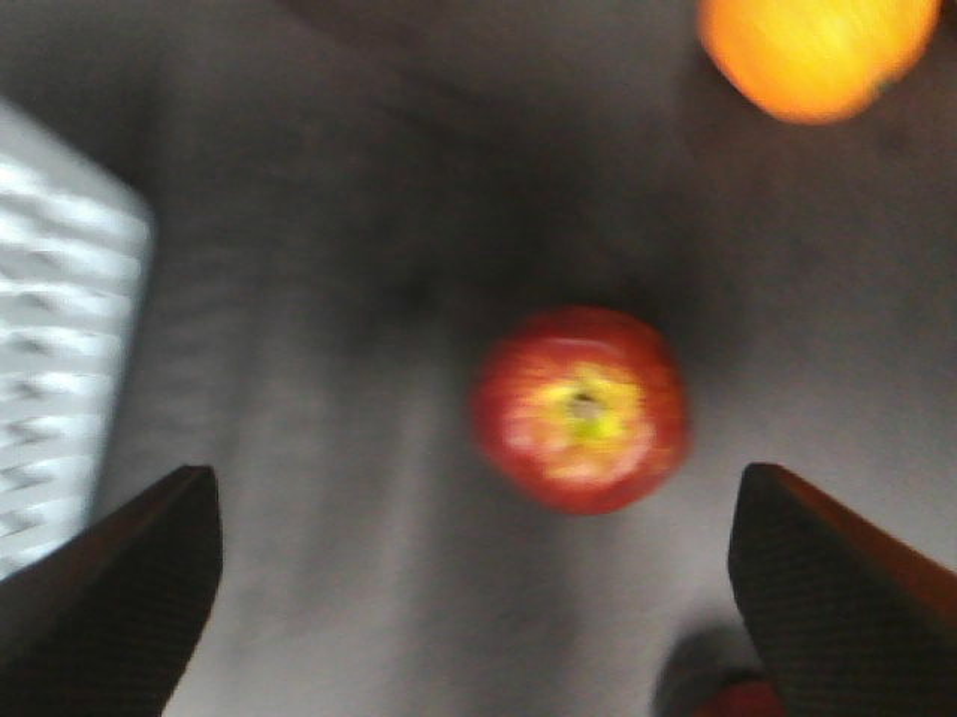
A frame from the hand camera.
200 millimetres forward along the gripper axis — would that still leave it short of the apple at (579, 414)? Write 1 for yes and 0 for no.
Answer:
0
Should the end effector go left or right so it's aligned with the apple at (579, 414)?
Answer:
From what I can see, right.
